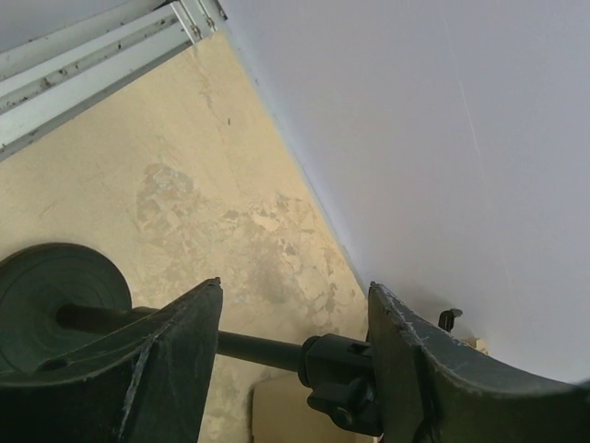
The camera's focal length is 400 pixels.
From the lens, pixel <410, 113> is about 47.9 cm away.
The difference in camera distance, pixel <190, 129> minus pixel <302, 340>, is -11.9 cm.
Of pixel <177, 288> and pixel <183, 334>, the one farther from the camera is pixel <177, 288>.
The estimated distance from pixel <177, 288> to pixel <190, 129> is 16.7 cm.
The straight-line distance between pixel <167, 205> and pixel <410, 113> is 30.3 cm.
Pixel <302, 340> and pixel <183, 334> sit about 46.8 cm from each other.
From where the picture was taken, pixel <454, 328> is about 70.0 cm away.
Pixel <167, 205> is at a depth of 39.9 cm.
